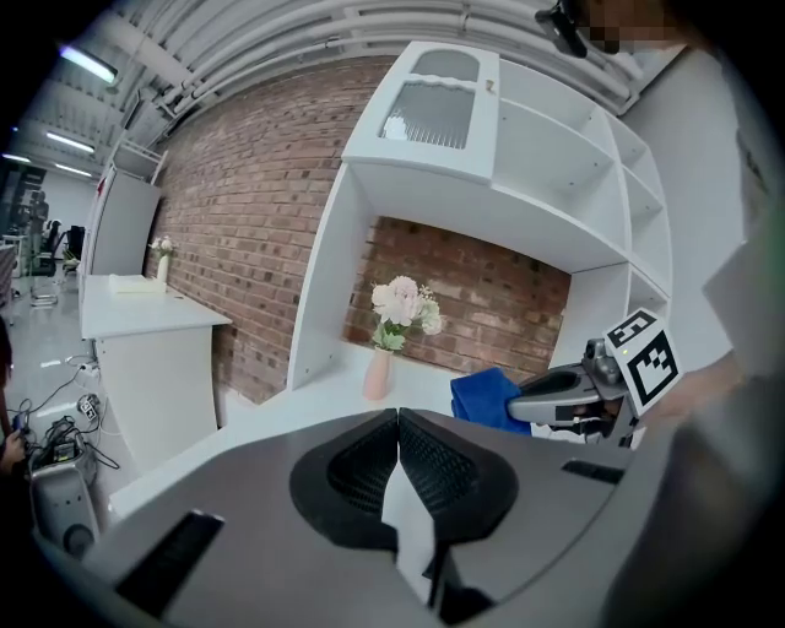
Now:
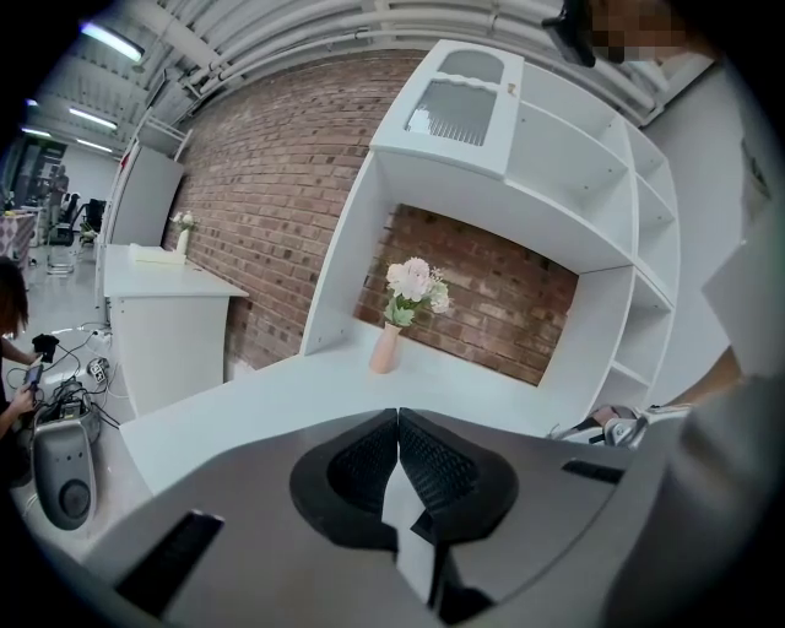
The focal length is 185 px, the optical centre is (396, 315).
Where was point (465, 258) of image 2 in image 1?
[453, 267]
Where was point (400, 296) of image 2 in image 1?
[388, 321]
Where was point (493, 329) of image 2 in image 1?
[488, 338]
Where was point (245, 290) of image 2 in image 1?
[229, 316]
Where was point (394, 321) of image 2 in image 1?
[384, 346]
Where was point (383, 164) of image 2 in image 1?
[358, 176]
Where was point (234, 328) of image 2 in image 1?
[221, 356]
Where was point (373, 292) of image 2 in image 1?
[360, 310]
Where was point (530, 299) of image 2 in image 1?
[523, 304]
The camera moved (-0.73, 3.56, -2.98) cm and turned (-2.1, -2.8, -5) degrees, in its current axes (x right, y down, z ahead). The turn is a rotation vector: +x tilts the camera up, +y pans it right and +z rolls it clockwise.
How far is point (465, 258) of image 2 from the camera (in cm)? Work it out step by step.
Match in image 1: (453, 267)
Lens distortion: small
With the camera's turn undone = (453, 267) rotated by (2.1, 2.8, 5) degrees = (468, 265)
Shift in y = 265 - 258 = 7 px, too small to triangulate
Estimated depth ~ 61.8 cm
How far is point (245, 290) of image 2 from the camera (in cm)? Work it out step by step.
Match in image 1: (229, 316)
Lens distortion: too large to triangulate
Estimated depth ~ 78.2 cm
